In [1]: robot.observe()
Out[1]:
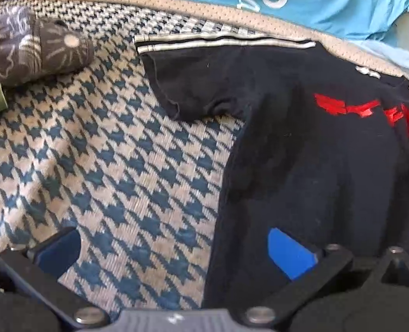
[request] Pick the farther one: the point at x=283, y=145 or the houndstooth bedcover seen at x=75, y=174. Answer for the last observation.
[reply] the point at x=283, y=145
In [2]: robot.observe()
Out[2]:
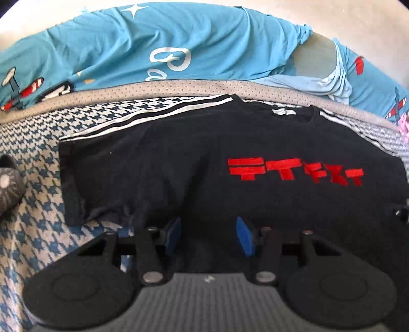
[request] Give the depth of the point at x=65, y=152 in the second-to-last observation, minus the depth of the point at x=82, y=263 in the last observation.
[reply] 136 mm
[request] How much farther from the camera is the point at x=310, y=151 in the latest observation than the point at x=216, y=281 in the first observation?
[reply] 72 mm
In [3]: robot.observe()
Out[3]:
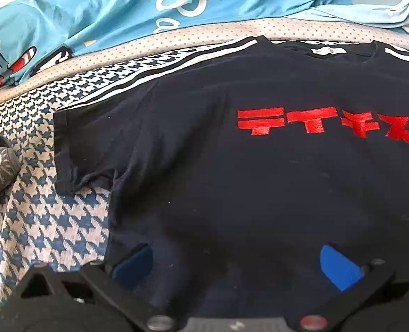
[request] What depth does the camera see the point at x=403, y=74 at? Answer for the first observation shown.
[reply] approx. 393 mm
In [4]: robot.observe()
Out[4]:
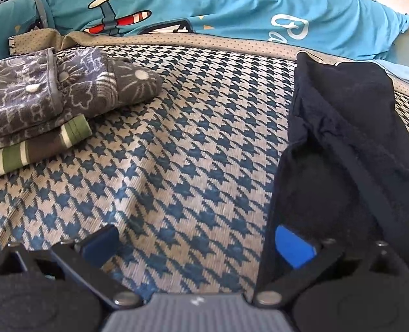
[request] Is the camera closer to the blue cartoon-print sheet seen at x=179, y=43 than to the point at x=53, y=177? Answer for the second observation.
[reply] no
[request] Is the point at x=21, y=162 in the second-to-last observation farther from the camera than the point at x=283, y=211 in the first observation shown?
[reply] yes
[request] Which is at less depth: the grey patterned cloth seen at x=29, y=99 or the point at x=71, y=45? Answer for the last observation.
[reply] the grey patterned cloth seen at x=29, y=99
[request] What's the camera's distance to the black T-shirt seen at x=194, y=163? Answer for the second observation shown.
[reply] approx. 191 mm
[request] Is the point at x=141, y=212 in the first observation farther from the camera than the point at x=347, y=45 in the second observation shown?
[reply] no
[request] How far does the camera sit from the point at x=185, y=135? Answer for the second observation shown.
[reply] approx. 217 mm
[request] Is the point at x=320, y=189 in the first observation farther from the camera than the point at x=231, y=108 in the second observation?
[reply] no
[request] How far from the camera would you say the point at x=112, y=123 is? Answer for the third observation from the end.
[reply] approx. 224 mm
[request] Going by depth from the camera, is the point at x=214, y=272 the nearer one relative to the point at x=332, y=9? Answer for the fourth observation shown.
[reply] yes
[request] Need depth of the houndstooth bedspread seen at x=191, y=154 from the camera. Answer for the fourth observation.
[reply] approx. 227 mm
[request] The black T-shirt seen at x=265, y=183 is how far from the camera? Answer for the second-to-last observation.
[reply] approx. 181 mm
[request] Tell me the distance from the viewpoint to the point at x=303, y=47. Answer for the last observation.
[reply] approx. 394 mm
